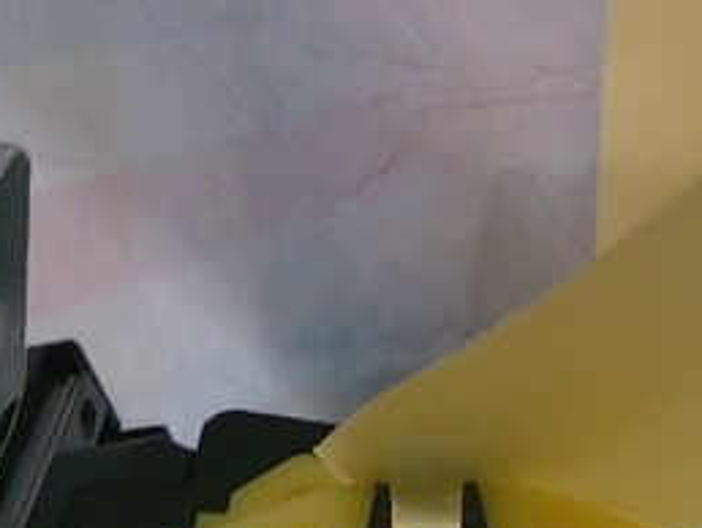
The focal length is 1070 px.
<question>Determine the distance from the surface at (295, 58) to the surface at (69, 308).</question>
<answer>They're about 0.195 m apart.</answer>
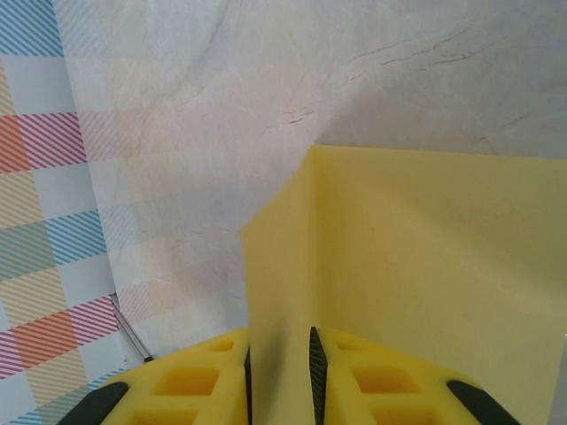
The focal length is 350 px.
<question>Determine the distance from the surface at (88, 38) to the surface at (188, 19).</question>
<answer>They're about 0.255 m apart.</answer>
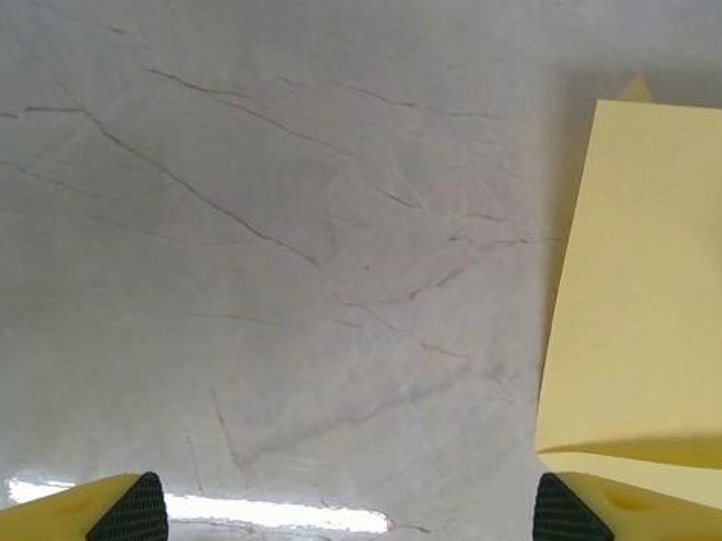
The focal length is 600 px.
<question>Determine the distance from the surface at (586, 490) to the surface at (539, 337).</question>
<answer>They're about 0.095 m apart.</answer>
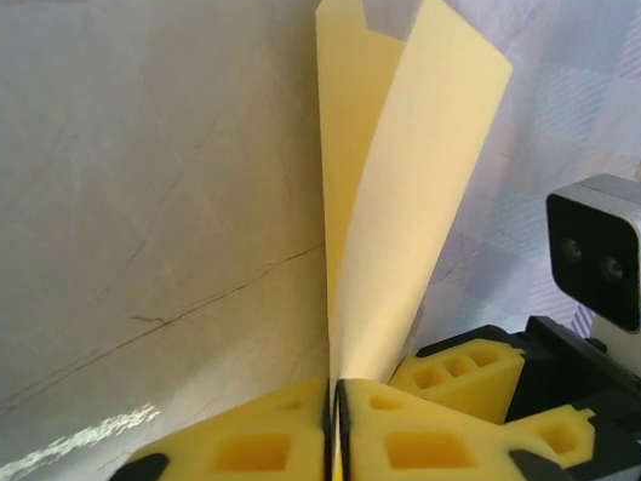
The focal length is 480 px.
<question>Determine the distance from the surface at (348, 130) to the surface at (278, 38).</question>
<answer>They're about 0.027 m apart.</answer>
